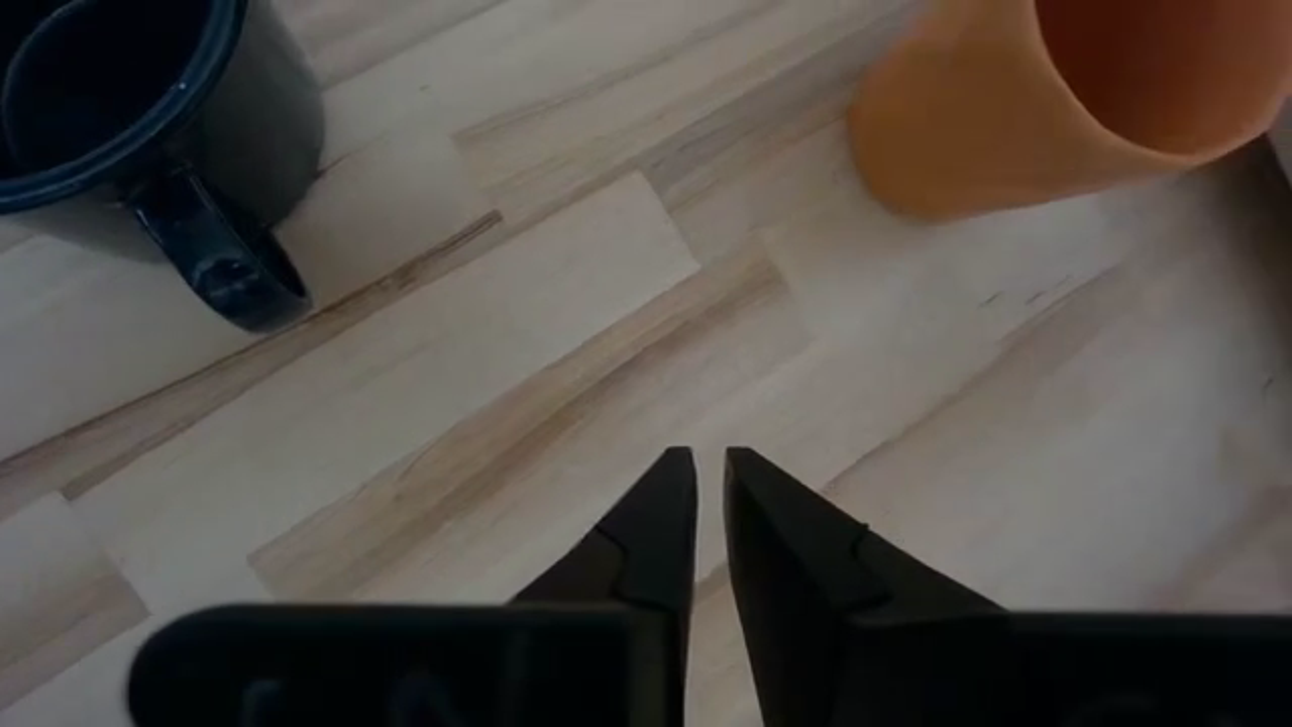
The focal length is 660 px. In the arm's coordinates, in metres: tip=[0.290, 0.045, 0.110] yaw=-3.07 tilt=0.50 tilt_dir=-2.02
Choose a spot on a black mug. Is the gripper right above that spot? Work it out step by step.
Black mug: at (212, 148)
Spot straight below the gripper: (589, 453)
Offset right in the picture ≈ -0.096 m
Offset up in the picture ≈ 0.071 m
Picture right, in the arm's axes = (cos(yaw), sin(yaw)) = (cos(-3.07), sin(-3.07)) = (-0.997, -0.072)
Picture up, in the arm's axes = (-sin(yaw), cos(yaw)) = (0.072, -0.997)
Move = offset right · picture right + offset up · picture up = -0.096 · (-0.997, -0.072) + 0.071 · (0.072, -0.997) = (0.101, -0.064) m
New position = tip + move = (0.290, 0.045) + (0.101, -0.064) = (0.391, -0.019) m
Distance to move = √(0.101² + (-0.064)²) = 0.120 m
Lined up (within 0.02 m)? 0.120 ≥ 0.02, so no
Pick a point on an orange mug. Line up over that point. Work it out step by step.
Orange mug: at (1038, 99)
Spot straight below the gripper: (589, 453)
Offset right in the picture ≈ 0.098 m
Offset up in the picture ≈ 0.092 m
Picture right, in the arm's axes = (cos(yaw), sin(yaw)) = (cos(-3.07), sin(-3.07)) = (-0.997, -0.072)
Picture up, in the arm's axes = (-sin(yaw), cos(yaw)) = (0.072, -0.997)
Move = offset right · picture right + offset up · picture up = 0.098 · (-0.997, -0.072) + 0.092 · (0.072, -0.997) = (-0.091, -0.099) m
New position = tip + move = (0.290, 0.045) + (-0.091, -0.099) = (0.199, -0.054) m
Distance to move = √((-0.091)² + (-0.099)²) = 0.134 m
Already lined up (within 0.02 m)? 0.134 ≥ 0.02, so no
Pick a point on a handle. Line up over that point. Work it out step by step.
Handle: at (223, 249)
Spot straight below the gripper: (589, 453)
Offset right in the picture ≈ -0.095 m
Offset up in the picture ≈ 0.050 m
Picture right, in the arm's axes = (cos(yaw), sin(yaw)) = (cos(-3.07), sin(-3.07)) = (-0.997, -0.072)
Picture up, in the arm's axes = (-sin(yaw), cos(yaw)) = (0.072, -0.997)
Move = offset right · picture right + offset up · picture up = -0.095 · (-0.997, -0.072) + 0.050 · (0.072, -0.997) = (0.098, -0.043) m
New position = tip + move = (0.290, 0.045) + (0.098, -0.043) = (0.388, 0.002) m
Distance to move = √(0.098² + (-0.043)²) = 0.107 m
Already lined up (within 0.02 m)? 0.107 ≥ 0.02, so no
